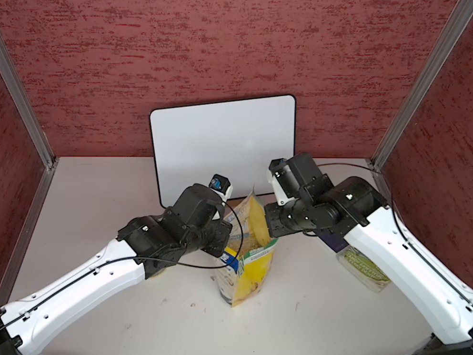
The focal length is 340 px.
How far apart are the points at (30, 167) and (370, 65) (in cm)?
110.8
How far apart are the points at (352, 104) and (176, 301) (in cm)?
80.8
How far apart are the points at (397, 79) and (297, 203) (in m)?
0.702
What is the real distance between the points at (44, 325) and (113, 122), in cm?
84.0
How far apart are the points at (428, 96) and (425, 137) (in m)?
0.119
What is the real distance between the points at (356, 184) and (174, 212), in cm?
27.6
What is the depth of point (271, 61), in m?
0.974
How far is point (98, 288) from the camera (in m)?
0.457
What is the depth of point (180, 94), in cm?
106.2
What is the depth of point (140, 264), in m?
0.482
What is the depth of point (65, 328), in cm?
45.4
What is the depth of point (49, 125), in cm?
115.7
